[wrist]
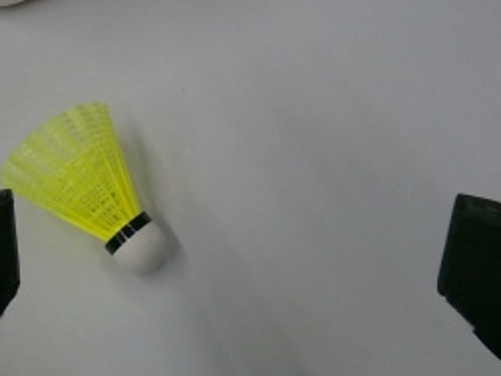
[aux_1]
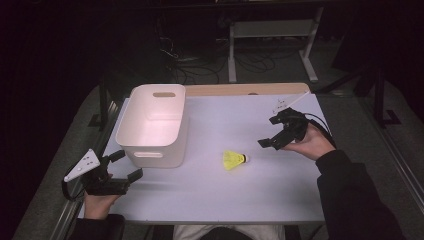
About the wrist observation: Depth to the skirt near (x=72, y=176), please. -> 0.187 metres
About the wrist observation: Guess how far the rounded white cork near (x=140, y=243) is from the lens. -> 0.198 metres
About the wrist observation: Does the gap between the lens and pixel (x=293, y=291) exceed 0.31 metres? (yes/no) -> No
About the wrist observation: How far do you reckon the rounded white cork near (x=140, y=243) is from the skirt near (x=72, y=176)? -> 0.044 metres
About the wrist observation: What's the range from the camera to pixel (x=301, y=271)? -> 0.222 metres
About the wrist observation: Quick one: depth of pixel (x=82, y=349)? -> 0.197 metres
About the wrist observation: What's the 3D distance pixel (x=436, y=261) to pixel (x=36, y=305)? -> 0.199 metres
